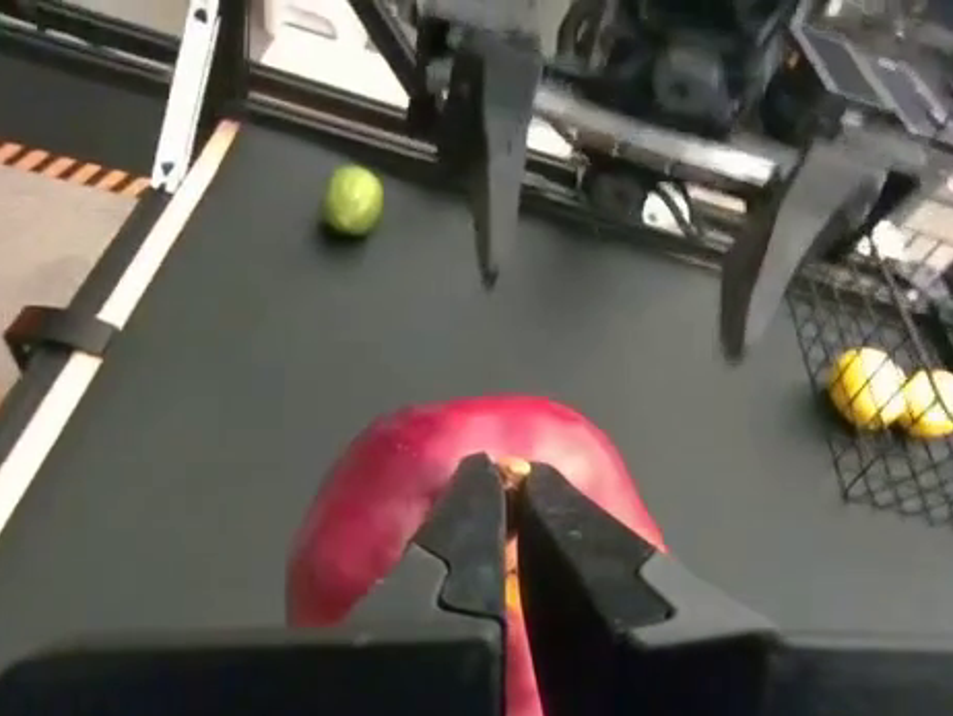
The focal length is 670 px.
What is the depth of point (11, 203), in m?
1.394
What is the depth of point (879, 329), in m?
0.653
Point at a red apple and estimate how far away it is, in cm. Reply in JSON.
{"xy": [388, 477], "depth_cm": 11.0}
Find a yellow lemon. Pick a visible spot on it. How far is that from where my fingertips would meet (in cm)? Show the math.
Where the fingertips would meet: pixel (520, 489), depth ≈ 10.9 cm
Yellow lemon: pixel (865, 374), depth ≈ 53.7 cm
Ahead = object depth − fingertip depth = 53.7 − 10.9 = 42.8 cm
Right of the fingertips ≈ 32.0 cm
Down from the fingertips ≈ -1.9 cm
Straight-line distance = √(ahead² + right² + down²) = √(42.8² + 32.0² + (-1.9)²) = 53.5 cm
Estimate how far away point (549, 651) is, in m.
0.081
